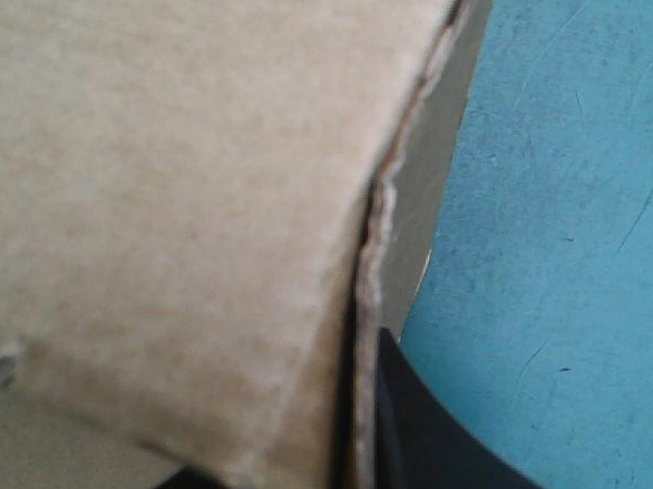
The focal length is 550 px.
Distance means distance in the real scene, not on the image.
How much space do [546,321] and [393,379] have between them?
0.17 meters

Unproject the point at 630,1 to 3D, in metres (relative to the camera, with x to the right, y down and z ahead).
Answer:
(0.144, -0.115, 0.258)

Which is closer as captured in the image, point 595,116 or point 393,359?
point 393,359

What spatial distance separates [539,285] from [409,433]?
0.607 ft

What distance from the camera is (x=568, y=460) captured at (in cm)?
23.2

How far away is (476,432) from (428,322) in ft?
0.16

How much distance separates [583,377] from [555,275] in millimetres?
44

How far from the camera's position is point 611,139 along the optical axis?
0.25 m

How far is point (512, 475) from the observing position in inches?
2.73

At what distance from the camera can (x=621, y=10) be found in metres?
0.26

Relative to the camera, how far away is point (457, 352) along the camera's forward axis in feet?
0.81

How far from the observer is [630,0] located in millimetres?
258

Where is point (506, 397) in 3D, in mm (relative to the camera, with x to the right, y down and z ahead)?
(77, 66, 240)

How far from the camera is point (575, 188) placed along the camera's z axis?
24.9 centimetres

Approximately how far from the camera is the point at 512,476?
6.9cm

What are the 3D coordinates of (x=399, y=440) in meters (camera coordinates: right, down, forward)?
(0.010, 0.027, 0.078)

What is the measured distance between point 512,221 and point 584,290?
4.2cm

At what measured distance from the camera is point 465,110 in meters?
0.26

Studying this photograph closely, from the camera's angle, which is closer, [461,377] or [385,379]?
[385,379]

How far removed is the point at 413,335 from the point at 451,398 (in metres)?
0.03
